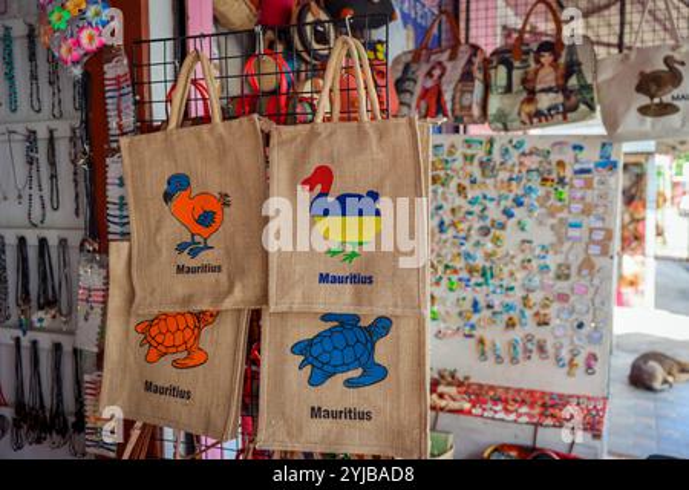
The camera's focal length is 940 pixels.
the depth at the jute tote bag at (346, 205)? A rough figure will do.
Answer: 6 feet.
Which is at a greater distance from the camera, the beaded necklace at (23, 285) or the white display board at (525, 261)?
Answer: The white display board.
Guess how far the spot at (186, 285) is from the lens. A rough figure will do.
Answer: 7 feet.
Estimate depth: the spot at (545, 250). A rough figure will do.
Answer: 12 feet.
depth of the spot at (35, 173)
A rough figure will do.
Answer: 8 feet.
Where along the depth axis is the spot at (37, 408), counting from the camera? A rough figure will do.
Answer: 9 feet.
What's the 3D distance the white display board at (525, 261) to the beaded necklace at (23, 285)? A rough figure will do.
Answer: 6 feet.
